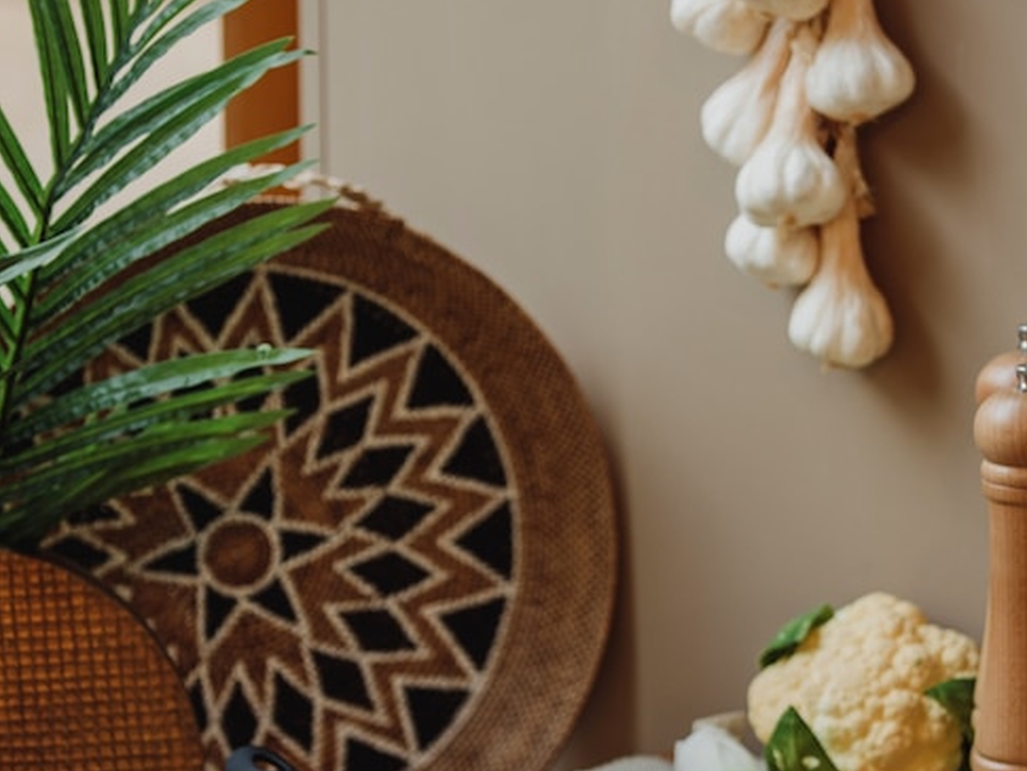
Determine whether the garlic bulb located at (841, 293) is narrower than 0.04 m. no
